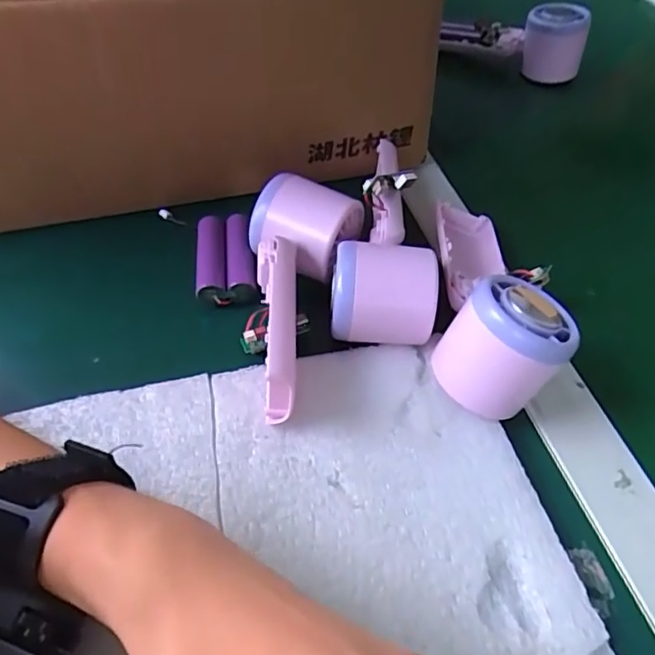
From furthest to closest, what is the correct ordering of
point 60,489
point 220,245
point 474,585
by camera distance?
point 220,245
point 474,585
point 60,489

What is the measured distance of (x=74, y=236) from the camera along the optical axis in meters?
0.396

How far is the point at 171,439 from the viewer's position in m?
0.284

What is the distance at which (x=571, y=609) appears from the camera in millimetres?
242

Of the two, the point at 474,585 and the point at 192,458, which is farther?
the point at 192,458

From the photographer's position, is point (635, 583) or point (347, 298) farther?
point (347, 298)

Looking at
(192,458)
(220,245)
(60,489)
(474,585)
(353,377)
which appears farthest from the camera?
(220,245)

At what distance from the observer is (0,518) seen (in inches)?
7.47

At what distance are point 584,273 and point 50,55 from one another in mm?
509

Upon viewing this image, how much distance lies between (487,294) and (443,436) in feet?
0.243

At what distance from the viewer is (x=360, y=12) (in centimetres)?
34.2

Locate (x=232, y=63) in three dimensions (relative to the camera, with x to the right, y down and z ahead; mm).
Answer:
(-59, -164, 361)

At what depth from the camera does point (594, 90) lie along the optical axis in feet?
3.499

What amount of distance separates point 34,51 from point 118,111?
2.56 inches

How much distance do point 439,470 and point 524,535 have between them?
4.6 cm

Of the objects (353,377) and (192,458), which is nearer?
(192,458)

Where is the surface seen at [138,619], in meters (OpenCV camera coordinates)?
(-0.054, 0.083, 0.165)

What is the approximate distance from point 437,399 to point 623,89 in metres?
1.015

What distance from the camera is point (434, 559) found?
0.254m

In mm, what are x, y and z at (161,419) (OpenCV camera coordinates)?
(-84, 46, 291)

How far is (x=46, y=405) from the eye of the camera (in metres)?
0.298

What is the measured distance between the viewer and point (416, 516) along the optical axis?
0.266m

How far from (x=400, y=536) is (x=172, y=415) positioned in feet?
0.414
